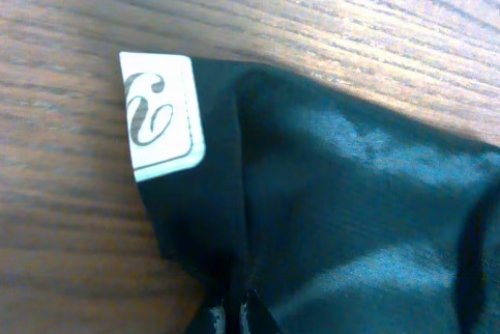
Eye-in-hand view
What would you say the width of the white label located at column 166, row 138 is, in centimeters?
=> 2.0 centimeters.
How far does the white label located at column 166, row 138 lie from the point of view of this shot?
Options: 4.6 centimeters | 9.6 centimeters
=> 9.6 centimeters
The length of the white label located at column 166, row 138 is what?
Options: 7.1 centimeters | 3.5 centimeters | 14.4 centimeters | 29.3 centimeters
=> 3.5 centimeters
